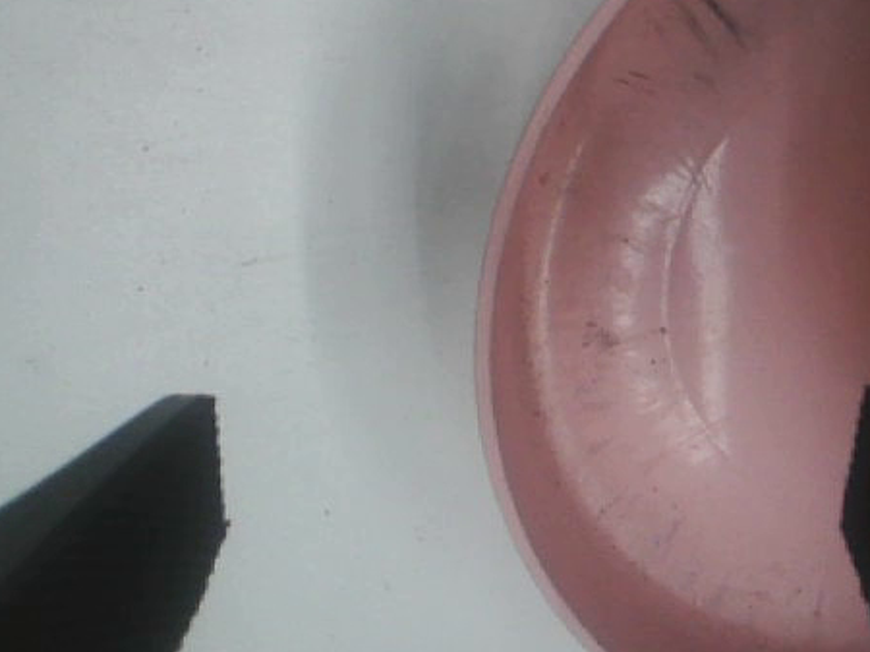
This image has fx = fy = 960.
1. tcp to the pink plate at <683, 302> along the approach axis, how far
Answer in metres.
Approx. 0.095 metres
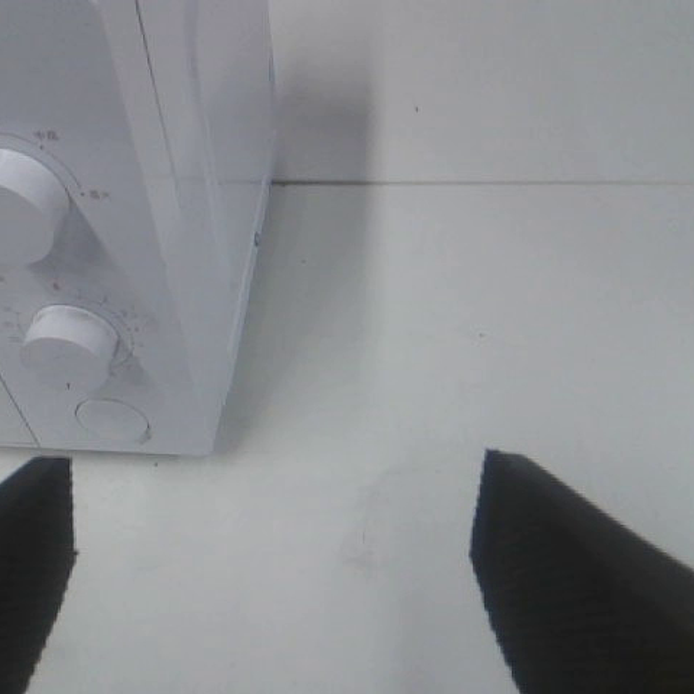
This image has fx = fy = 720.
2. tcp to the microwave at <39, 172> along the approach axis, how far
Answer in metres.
Approx. 0.145 metres
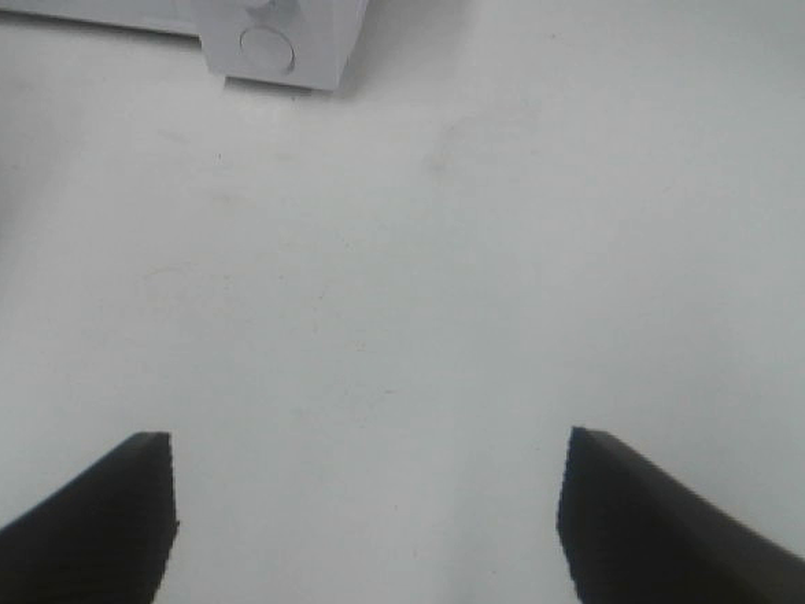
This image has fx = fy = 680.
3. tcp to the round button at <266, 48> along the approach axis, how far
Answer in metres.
Approx. 0.377 metres
